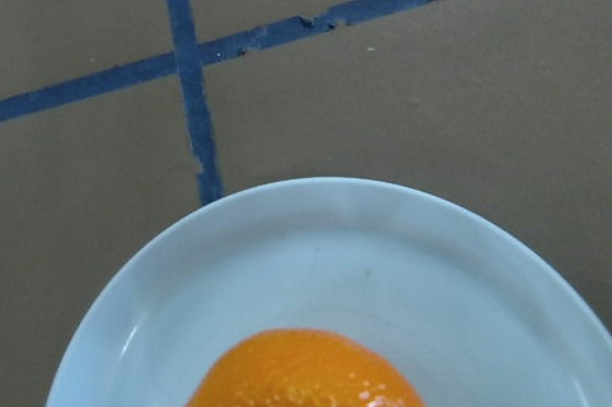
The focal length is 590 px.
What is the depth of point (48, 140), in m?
0.24
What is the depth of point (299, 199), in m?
0.20
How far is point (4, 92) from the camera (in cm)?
24.7
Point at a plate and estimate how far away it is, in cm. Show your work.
Location: (521, 375)
Opposite edges: (83, 319), (597, 319)
Span in pixels = 597 - 83 = 514 px
Real span: about 15.9 cm
Depth = focal length * real span / span in pixels = 590 * 15.9 / 514 = 18.3 cm
